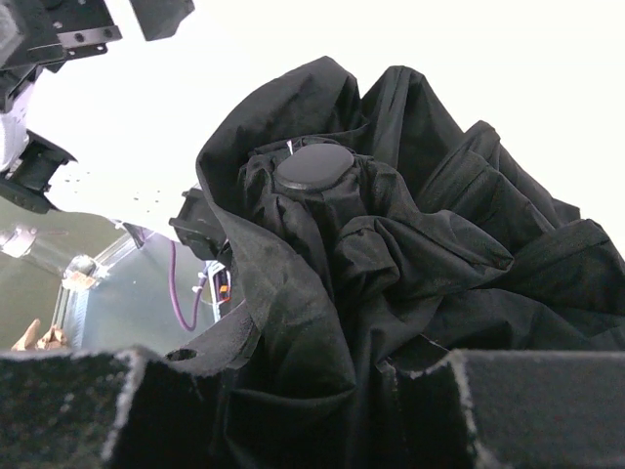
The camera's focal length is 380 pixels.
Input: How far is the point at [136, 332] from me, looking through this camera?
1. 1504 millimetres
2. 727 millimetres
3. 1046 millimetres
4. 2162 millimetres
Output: 2
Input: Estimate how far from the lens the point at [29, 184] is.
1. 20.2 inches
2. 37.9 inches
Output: 1
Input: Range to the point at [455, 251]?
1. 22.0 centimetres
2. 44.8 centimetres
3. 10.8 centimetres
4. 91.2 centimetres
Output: 3
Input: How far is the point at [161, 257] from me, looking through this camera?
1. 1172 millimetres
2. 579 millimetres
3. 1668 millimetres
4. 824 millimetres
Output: 4
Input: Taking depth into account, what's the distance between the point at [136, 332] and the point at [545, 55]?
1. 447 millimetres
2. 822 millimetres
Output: 2
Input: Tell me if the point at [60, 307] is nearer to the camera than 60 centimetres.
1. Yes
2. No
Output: 2
